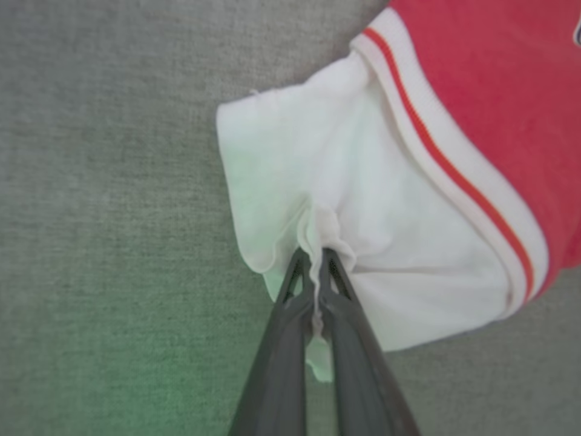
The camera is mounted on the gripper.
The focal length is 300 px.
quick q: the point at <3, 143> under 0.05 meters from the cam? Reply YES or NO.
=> NO
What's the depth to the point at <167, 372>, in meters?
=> roughly 0.099 meters
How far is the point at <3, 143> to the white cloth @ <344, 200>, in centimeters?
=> roughly 9.9 centimeters
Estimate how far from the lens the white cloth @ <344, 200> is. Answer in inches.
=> roughly 3.6 inches
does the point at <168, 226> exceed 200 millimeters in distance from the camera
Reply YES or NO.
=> NO
